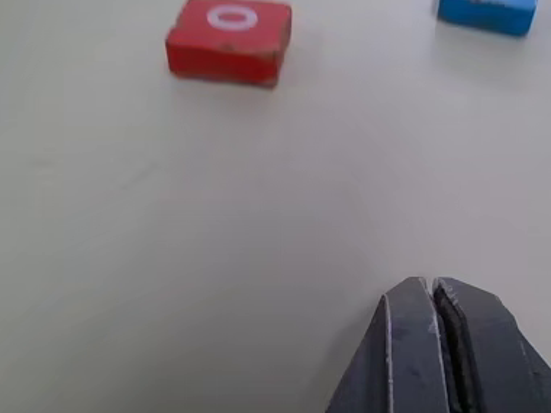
The z-distance from the camera to point column 392, row 299 is 80 mm.
The photo places point column 289, row 345 at a depth of 101 mm.
Of the pair point column 274, row 106 and point column 442, row 322, the one farther out is point column 274, row 106.
The straight-line distance between point column 392, row 299 and point column 274, row 106 is 87 mm.
Relative to the camera, point column 337, row 399 sits at a depth of 64 mm.
